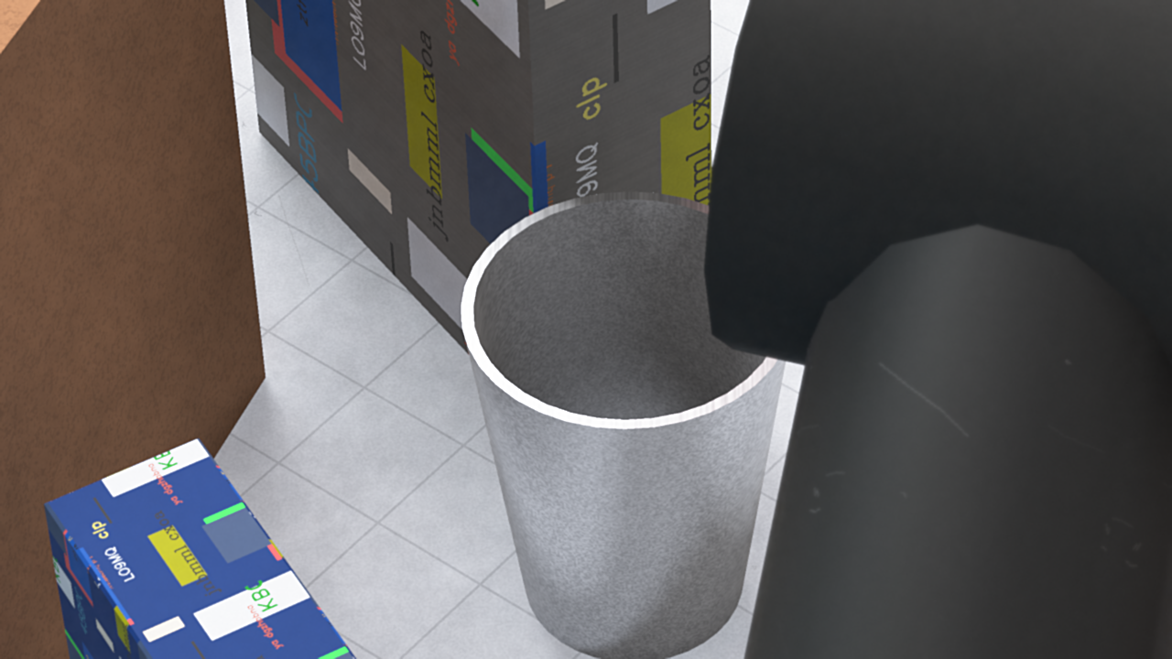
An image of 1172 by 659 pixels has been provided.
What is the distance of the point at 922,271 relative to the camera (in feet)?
2.03

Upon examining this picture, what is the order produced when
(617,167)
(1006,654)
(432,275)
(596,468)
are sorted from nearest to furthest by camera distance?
1. (1006,654)
2. (596,468)
3. (617,167)
4. (432,275)

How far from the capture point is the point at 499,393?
1.12m

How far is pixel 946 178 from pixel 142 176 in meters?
0.55

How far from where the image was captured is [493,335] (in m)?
1.16

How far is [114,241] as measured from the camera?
44.88 inches

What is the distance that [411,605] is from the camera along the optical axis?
1209mm

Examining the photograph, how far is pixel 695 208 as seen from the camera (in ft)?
3.81

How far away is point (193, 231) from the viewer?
1190mm

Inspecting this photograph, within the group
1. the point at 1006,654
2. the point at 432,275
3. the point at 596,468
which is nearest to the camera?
the point at 1006,654

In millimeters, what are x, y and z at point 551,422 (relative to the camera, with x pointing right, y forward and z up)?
(-9, 1112, -24)

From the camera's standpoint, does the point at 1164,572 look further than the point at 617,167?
No

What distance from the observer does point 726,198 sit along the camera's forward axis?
0.63 metres

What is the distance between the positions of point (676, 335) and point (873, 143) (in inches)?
22.48

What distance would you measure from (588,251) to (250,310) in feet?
0.40

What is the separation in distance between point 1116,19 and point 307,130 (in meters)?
0.71

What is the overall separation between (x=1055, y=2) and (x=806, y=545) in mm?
85

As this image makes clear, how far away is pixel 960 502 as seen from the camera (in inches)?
23.74

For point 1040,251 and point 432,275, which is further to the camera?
point 432,275

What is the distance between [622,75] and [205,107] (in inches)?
4.45

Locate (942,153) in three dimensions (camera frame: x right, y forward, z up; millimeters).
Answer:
(51, 618, 25)

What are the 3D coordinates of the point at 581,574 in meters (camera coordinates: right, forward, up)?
(-0.001, 1.163, -0.066)
